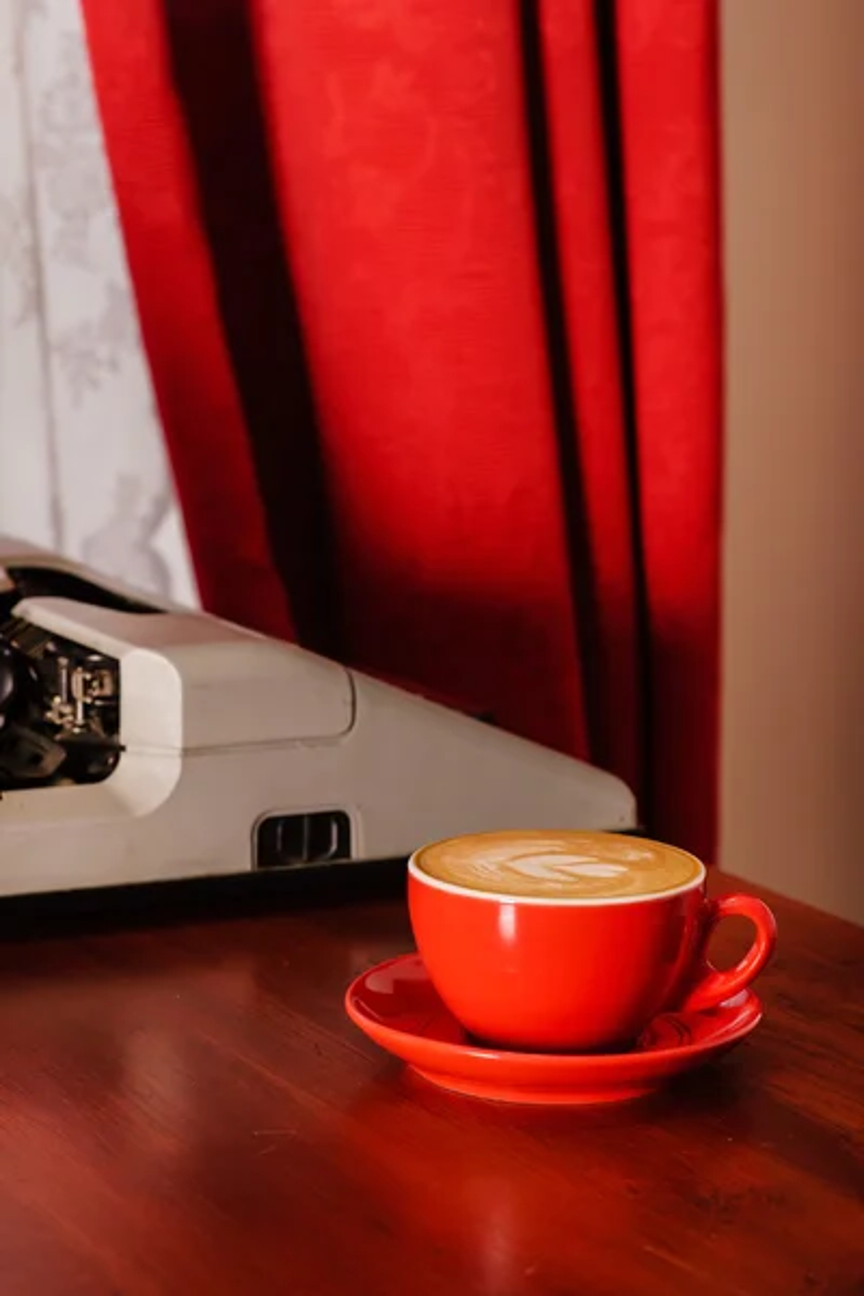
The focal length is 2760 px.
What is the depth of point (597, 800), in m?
1.296
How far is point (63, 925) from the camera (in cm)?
120.3
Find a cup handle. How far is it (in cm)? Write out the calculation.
Position in the image: (748, 966)
Edges: (700, 1011), (757, 899)
Size in pixels = sqrt((757 - 700)**2 + (1011 - 899)**2) = 126 px
True size ~ 4.6 cm
Distance = focal length * true size / size in pixels = 2760 * 4.6 / 126 = 100.8 cm
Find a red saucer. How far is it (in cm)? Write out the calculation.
Position in the image: (532, 1076)
Edges: (355, 1024), (739, 1042)
Size in pixels = sqrt((739 - 355)**2 + (1042 - 1024)**2) = 384 px
True size ~ 13.7 cm
Distance = focal length * true size / size in pixels = 2760 * 13.7 / 384 = 98.5 cm
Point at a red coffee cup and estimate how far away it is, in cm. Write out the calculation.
Position in the image: (577, 955)
Edges: (422, 955), (767, 955)
Size in pixels = 767 - 422 = 345 px
True size ~ 12.2 cm
Distance = focal length * true size / size in pixels = 2760 * 12.2 / 345 = 97.6 cm
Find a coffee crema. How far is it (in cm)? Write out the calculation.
Position in the image: (558, 865)
Edges: (415, 860), (700, 869)
Size in pixels = sqrt((700 - 415)**2 + (869 - 860)**2) = 285 px
True size ~ 10.4 cm
Distance = focal length * true size / size in pixels = 2760 * 10.4 / 285 = 100.7 cm
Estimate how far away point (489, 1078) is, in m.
0.975
